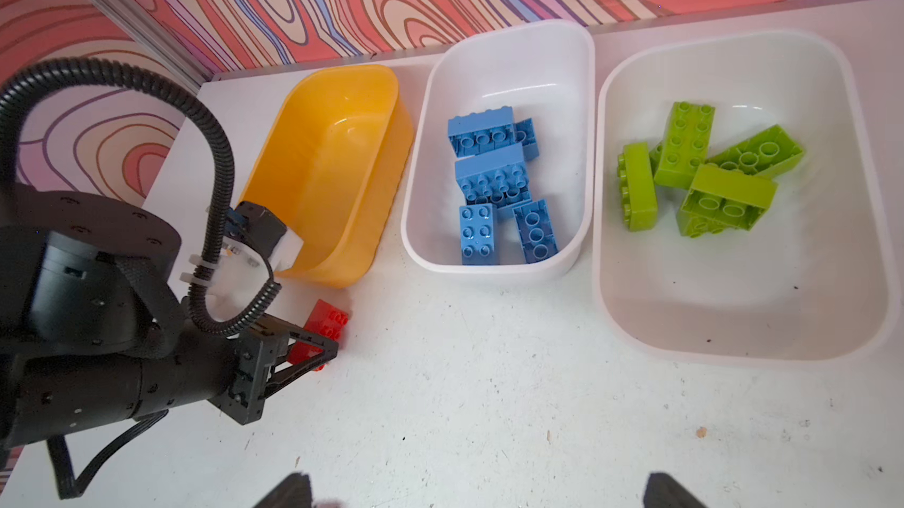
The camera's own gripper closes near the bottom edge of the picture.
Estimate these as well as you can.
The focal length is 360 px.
The blue studded plastic brick at (x=473, y=215) — how far ahead of the fingertips along the approach axis? I need it in inches. Answer: about 10.2in
If the hand keeps moving straight where it points, how far until the fingertips are level with the white tub at (x=787, y=293)? I need it in inches. Answer: about 6.9in
Quick one: lateral offset from the jaws to the white tub at (x=787, y=293)? I need it in inches. Answer: 9.4in to the right
